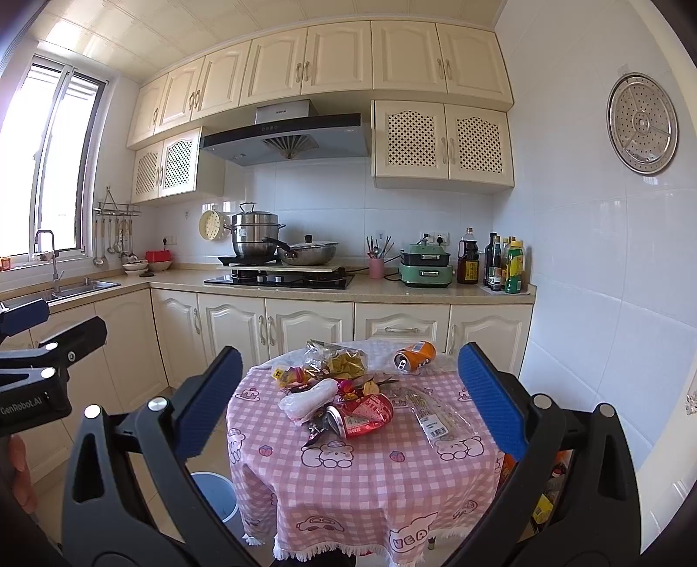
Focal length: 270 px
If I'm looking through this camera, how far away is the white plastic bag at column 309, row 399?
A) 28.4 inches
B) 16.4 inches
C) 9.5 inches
B

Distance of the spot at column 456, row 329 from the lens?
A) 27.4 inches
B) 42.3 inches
B

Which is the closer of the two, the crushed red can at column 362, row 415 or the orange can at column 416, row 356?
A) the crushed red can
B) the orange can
A

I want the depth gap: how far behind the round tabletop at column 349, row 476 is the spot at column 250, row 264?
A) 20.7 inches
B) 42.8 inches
B

